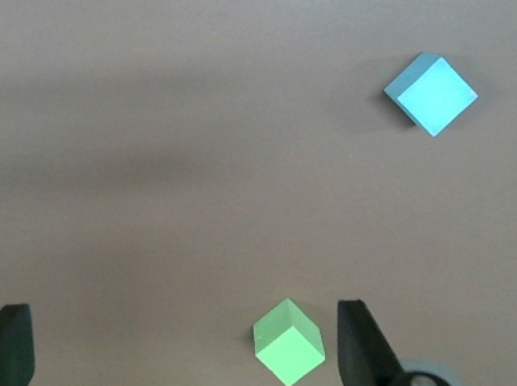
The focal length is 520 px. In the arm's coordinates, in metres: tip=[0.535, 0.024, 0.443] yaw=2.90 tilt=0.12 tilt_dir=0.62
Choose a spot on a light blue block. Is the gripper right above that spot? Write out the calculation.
Light blue block: at (430, 91)
Spot straight below the gripper: (238, 91)
Offset right in the picture ≈ 0.198 m
Offset up in the picture ≈ 0.009 m
Picture right, in the arm's axes = (cos(yaw), sin(yaw)) = (cos(2.90), sin(2.90)) = (-0.971, 0.239)
Picture up, in the arm's axes = (-sin(yaw), cos(yaw)) = (-0.239, -0.971)
Move = offset right × picture right + offset up × picture up = 0.198 × (-0.971, 0.239) + 0.009 × (-0.239, -0.971) = (-0.194, 0.039) m
Goal = tip + move = (0.535, 0.024) + (-0.194, 0.039) = (0.341, 0.063) m
Distance to move = √((-0.194)² + 0.039²) = 0.198 m
Lined up (within 0.02 m)? 0.198 ≥ 0.02, so no
